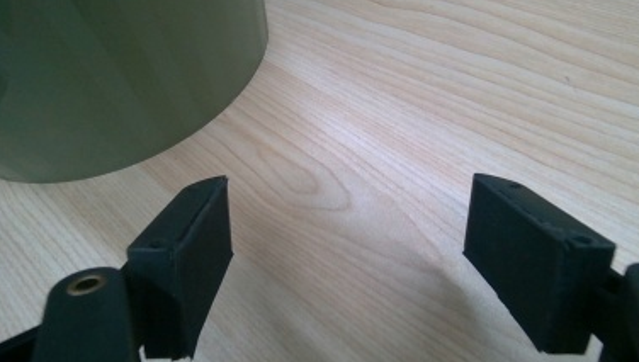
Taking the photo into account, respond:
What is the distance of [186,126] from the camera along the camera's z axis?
15.1cm

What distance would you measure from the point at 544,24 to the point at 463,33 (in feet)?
0.126

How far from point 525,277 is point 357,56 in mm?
129

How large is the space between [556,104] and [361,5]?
0.355 feet

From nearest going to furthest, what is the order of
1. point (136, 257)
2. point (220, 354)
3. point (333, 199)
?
point (136, 257), point (220, 354), point (333, 199)

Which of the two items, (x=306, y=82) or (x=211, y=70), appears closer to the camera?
(x=211, y=70)

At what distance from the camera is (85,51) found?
0.353 ft

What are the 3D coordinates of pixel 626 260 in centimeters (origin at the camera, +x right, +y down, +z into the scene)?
(9.2, 2.4, 11.1)

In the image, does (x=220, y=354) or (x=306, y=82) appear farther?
(x=306, y=82)

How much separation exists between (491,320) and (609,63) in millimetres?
127

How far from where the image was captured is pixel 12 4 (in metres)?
0.091

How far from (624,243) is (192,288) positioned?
12.5cm

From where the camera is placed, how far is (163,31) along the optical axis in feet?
0.390

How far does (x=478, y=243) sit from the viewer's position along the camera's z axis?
0.089 metres

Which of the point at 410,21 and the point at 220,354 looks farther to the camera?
the point at 410,21

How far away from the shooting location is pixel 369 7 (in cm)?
19.5

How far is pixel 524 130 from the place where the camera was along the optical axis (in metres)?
0.141

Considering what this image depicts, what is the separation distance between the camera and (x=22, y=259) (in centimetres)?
13.1

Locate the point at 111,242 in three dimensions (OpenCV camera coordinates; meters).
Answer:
(-0.074, 0.022, 0.131)

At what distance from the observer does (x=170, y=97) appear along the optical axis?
13.7 centimetres

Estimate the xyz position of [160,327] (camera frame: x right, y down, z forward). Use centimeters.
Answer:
(-2.9, 2.6, 6.6)

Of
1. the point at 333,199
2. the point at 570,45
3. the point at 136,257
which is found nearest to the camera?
the point at 136,257

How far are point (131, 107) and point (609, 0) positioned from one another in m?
0.223
